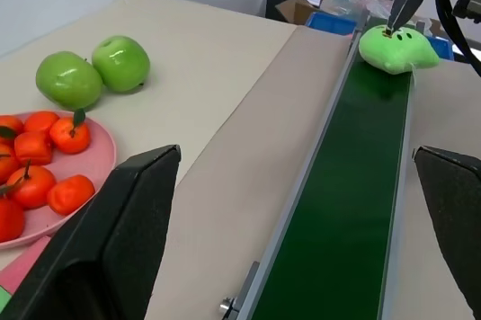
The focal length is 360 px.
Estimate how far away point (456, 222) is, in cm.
8.3
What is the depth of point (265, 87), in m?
0.541
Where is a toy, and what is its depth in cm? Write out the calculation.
Pixel: (396, 48)
Opposite edges: (359, 49), (434, 49)
Apparent size = 434 − 359 = 75 px
Real size ≈ 9.8 cm
Depth = focal length × real size ÷ apparent size = 360 × 9.8 ÷ 75 = 47.0 cm
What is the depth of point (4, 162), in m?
0.346
